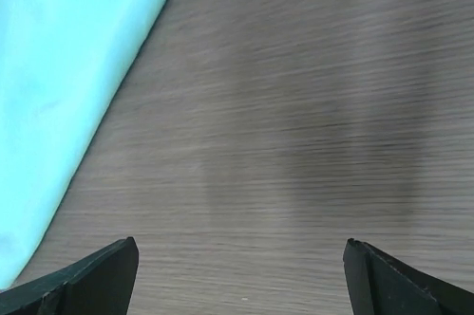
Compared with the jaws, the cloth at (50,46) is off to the left.
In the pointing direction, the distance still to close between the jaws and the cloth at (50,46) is 0.121 m.
